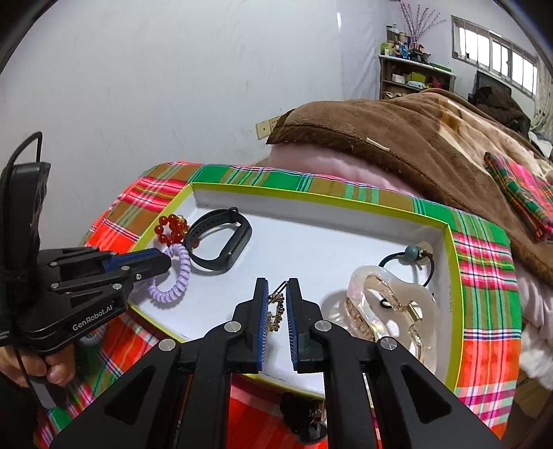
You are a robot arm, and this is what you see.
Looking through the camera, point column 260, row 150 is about 107.8 cm away.
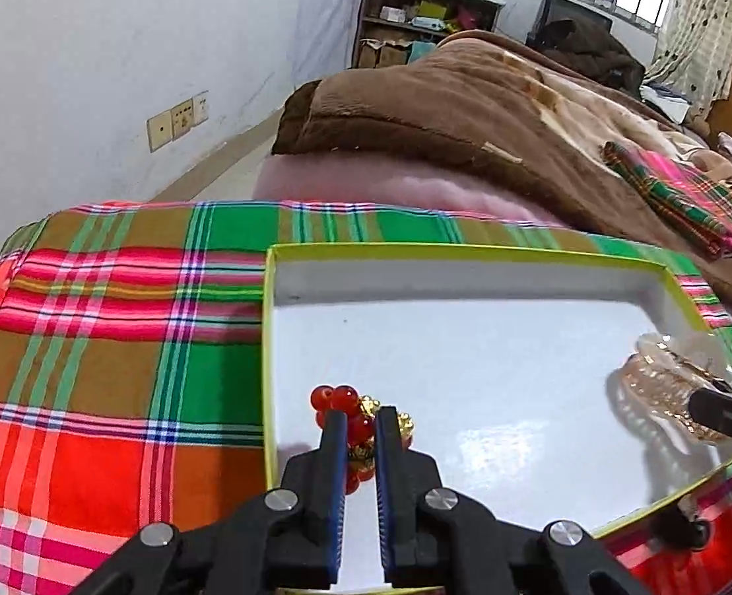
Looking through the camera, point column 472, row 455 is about 16.0 cm away.
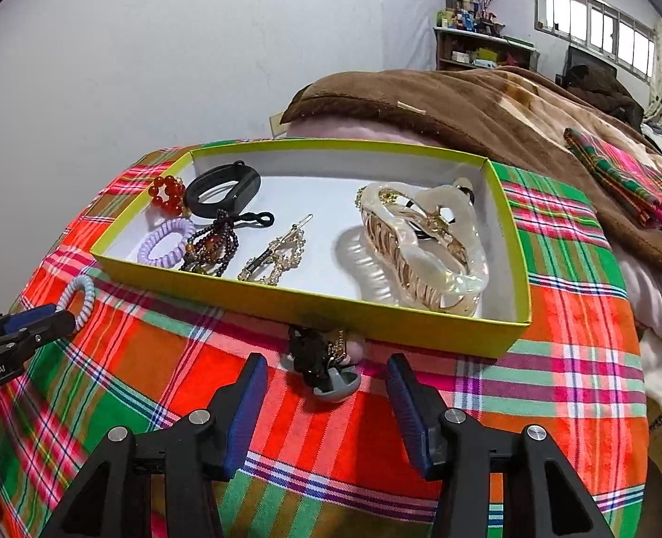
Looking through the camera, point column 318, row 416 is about 11.1 cm away.
